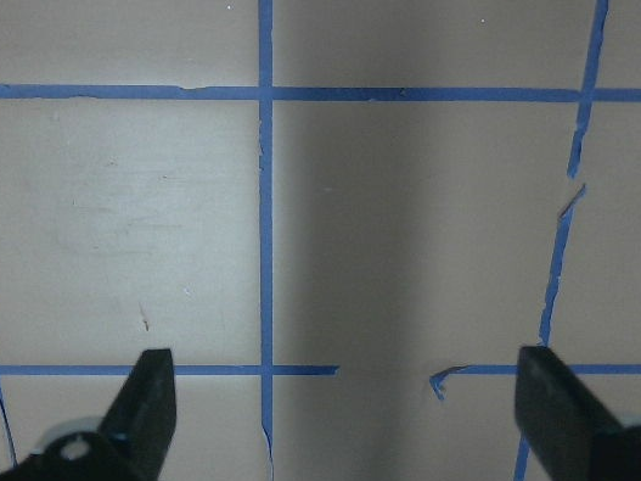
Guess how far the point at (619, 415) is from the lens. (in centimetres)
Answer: Measured from the camera, the point at (619, 415) is 53.0 cm away.
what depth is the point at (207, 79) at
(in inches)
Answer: The point at (207, 79) lies at roughly 16.1 in from the camera.
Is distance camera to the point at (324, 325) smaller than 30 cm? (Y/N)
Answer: N.
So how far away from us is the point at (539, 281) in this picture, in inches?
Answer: In camera coordinates, the point at (539, 281) has a depth of 18.8 in.
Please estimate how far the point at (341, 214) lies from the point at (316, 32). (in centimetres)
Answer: The vector from the point at (341, 214) to the point at (316, 32) has a length of 13.8 cm.
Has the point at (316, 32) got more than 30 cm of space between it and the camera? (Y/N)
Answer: Y.
